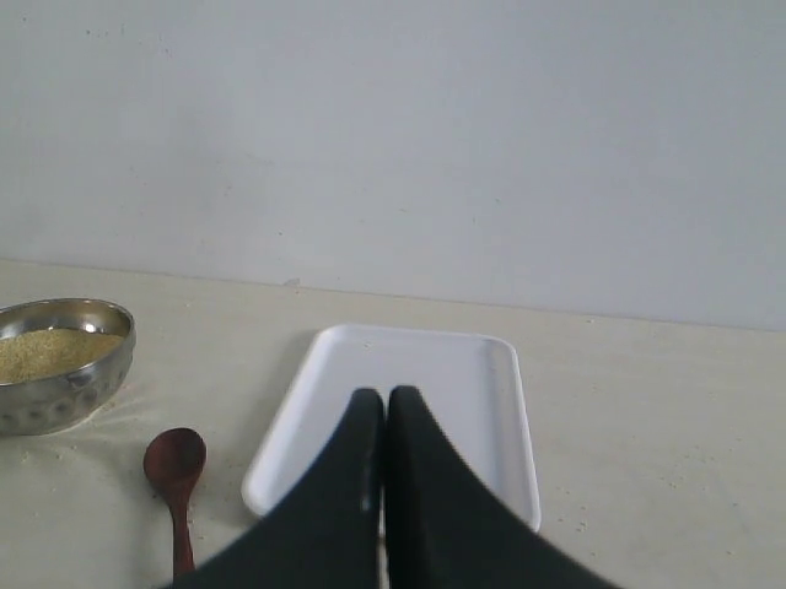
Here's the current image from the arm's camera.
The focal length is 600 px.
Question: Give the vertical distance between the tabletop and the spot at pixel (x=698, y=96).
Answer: 24.1 centimeters.

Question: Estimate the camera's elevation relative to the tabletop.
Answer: 30.0 centimeters.

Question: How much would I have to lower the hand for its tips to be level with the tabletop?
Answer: 22.5 centimeters.

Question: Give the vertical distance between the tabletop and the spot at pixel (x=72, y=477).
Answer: 0.0 centimeters.

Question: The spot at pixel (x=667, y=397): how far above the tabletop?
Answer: 0.0 centimeters.

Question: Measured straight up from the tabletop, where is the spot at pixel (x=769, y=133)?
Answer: 21.1 centimeters.

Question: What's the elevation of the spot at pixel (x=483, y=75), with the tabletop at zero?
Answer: 25.2 centimeters.

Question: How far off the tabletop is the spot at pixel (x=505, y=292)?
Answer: 1.7 centimeters.

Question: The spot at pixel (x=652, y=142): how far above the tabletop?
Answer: 19.6 centimeters.

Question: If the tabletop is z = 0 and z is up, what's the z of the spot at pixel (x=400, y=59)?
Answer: 26.3 centimeters.

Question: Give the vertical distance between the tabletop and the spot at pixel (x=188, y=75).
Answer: 23.8 centimeters.

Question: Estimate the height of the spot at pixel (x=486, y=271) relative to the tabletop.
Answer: 4.2 centimeters.

